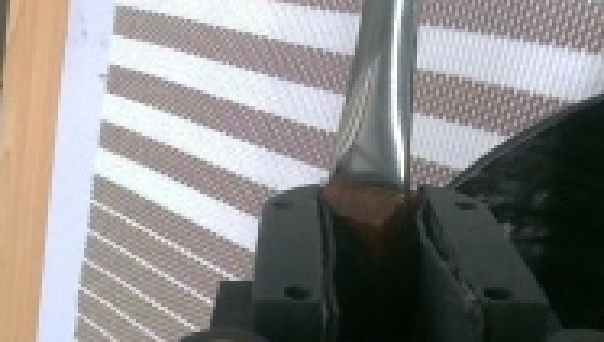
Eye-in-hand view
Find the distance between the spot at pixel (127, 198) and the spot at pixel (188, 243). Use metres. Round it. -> around 0.04 metres
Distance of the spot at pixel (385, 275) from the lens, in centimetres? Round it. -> around 9 centimetres
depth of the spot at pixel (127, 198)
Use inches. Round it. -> around 11 inches
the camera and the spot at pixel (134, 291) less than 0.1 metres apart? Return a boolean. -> false
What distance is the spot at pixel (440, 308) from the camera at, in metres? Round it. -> around 0.08 metres
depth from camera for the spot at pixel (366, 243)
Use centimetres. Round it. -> around 10 centimetres
